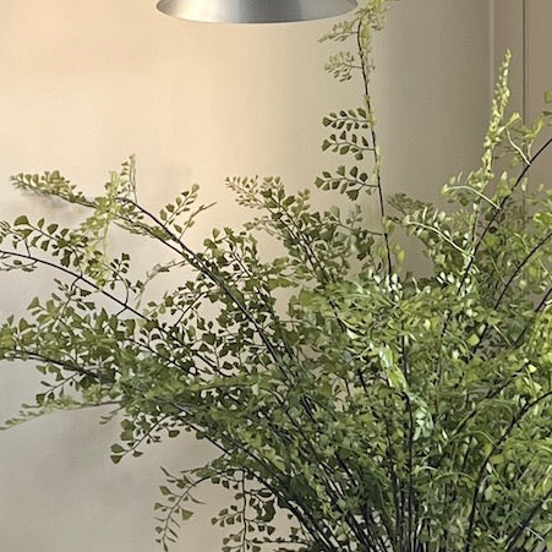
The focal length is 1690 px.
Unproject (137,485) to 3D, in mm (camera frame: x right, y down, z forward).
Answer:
(-146, 221, 1775)

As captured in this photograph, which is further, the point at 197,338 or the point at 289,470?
the point at 197,338

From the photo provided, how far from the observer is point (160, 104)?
1.83m

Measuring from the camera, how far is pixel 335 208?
65.6 inches

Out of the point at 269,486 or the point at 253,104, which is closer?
the point at 269,486

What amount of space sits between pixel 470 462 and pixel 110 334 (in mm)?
362

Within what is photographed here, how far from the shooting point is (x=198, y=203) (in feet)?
6.07

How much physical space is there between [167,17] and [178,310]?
35 cm

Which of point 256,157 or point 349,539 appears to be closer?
point 349,539

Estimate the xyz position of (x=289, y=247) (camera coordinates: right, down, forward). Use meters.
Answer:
(0.01, -0.03, 1.61)

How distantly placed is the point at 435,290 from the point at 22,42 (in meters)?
0.55

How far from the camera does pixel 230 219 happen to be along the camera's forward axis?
73.2 inches

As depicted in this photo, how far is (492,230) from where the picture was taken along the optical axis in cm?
159

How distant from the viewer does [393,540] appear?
1.48 meters

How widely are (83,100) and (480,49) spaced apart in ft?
1.73

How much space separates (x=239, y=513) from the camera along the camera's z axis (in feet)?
5.38

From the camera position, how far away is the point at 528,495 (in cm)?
146

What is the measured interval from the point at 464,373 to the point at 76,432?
0.48m

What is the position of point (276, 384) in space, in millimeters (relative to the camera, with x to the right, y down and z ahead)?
(0, 95, 1480)

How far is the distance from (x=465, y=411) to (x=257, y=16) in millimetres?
465

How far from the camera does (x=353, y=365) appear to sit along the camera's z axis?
1496mm
